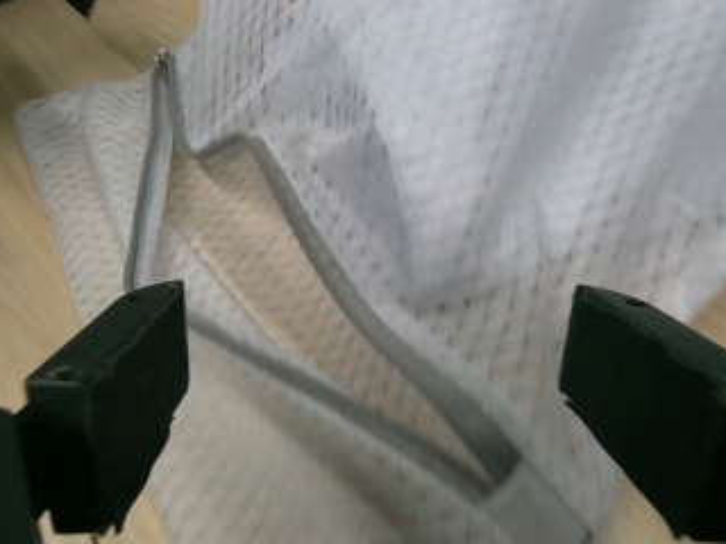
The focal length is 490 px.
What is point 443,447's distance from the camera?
0.479 ft

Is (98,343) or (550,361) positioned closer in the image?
(98,343)

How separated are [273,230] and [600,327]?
132 millimetres

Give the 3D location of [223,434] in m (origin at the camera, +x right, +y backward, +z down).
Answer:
(-0.043, -0.148, 0.050)

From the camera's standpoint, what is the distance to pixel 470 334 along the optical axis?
0.519 ft

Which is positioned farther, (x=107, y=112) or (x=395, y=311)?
(x=107, y=112)

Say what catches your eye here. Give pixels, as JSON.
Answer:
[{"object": "mesh", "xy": [482, 137]}]

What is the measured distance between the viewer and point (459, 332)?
158mm

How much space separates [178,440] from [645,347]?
12.7cm

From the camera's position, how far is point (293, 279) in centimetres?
17.9

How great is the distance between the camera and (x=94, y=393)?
0.06m

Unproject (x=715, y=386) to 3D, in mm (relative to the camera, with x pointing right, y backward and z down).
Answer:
(45, -66, 15)

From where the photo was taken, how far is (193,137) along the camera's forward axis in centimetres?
21.0

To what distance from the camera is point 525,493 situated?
0.447ft

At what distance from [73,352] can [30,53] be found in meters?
0.28

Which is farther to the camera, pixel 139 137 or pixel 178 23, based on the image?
pixel 178 23

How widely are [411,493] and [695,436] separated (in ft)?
0.28

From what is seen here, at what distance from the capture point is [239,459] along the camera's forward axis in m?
0.14
